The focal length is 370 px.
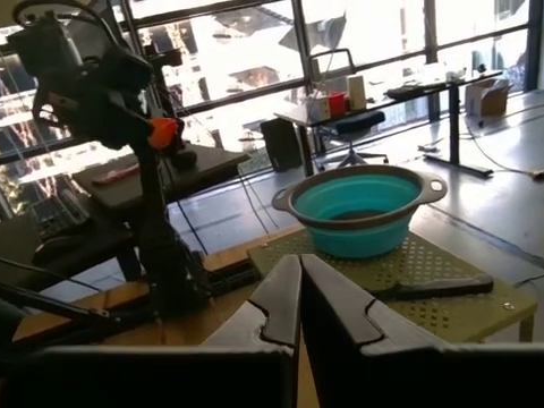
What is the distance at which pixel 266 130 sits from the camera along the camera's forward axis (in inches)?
145.17

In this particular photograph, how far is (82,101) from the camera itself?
388 mm

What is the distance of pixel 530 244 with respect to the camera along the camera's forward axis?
2.08m

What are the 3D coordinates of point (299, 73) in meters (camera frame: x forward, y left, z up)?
(3.880, -0.295, 1.390)

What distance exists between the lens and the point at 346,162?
3637 millimetres

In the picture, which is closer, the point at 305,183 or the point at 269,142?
the point at 305,183

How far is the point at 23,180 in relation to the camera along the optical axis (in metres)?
3.35

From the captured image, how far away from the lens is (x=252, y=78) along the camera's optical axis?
3769mm

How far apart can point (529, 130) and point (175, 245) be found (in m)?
4.12

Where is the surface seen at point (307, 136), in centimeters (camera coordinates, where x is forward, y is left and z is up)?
(281.3, -27.4, 51.7)

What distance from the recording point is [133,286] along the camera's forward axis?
0.86 metres

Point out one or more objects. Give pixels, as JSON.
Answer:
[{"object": "windows", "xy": [240, 68]}]

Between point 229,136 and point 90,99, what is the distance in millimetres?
3515

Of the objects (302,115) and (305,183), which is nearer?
(305,183)

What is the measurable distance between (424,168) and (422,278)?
3.21 metres

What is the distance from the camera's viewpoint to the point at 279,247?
0.59 metres

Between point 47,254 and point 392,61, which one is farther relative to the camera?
point 392,61

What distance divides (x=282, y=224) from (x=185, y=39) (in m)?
2.06
